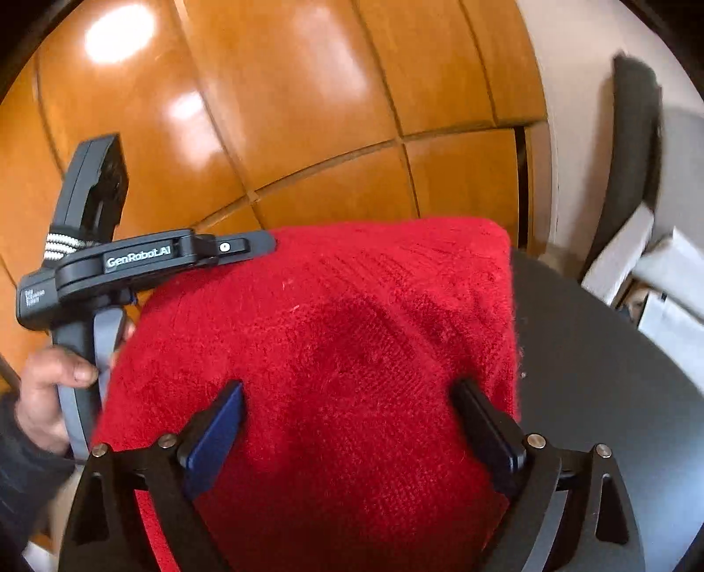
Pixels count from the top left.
What is the range offset of the spot at column 307, row 117 behind the spot at column 562, row 380?
Options: 2.4 inches | 4.4 inches | 8.2 inches
8.2 inches
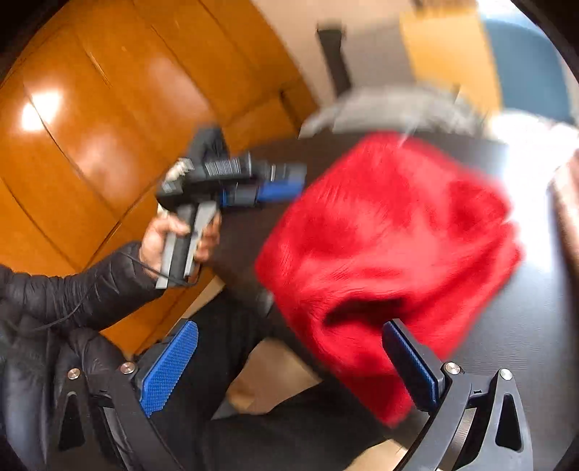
What is the range offset of the spot at column 163, row 204 behind the spot at column 155, row 376?
Options: 5.9 inches | 2.9 inches | 12.0 inches
5.9 inches
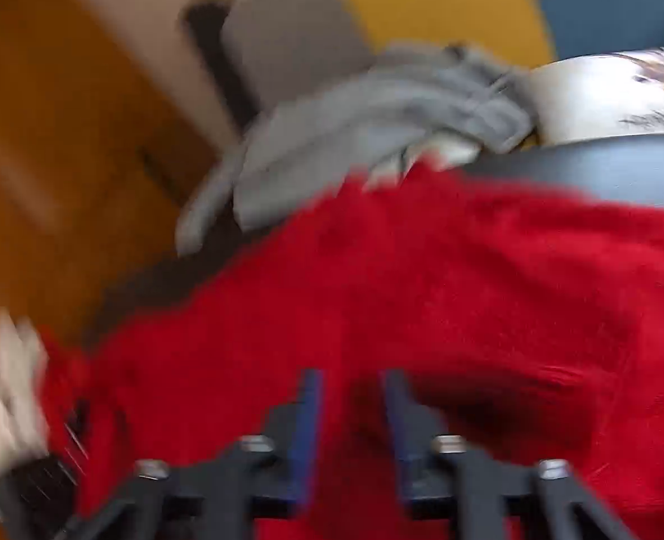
What is the range offset of the spot at column 191, row 69 behind the spot at column 213, row 28?
Options: 10.4 inches | 7.3 inches | 14.8 inches
10.4 inches
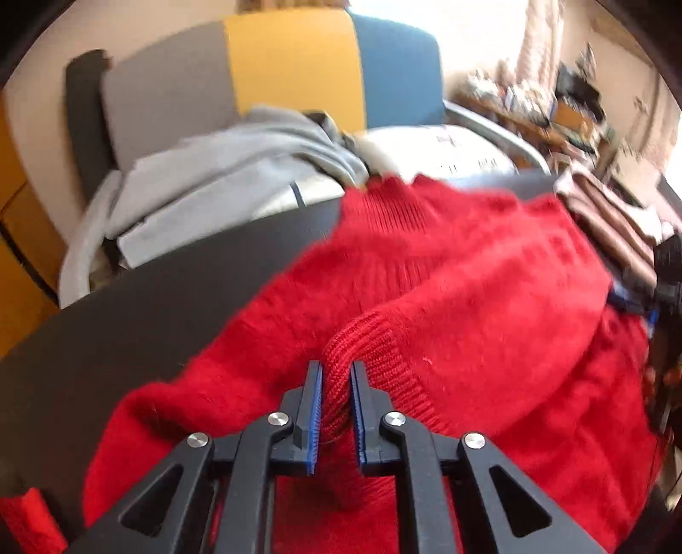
What is the range offset of the spot at column 275, row 179 behind the spot at column 269, row 303?
Options: 10.6 inches | 16.6 inches | 6.7 inches
10.6 inches
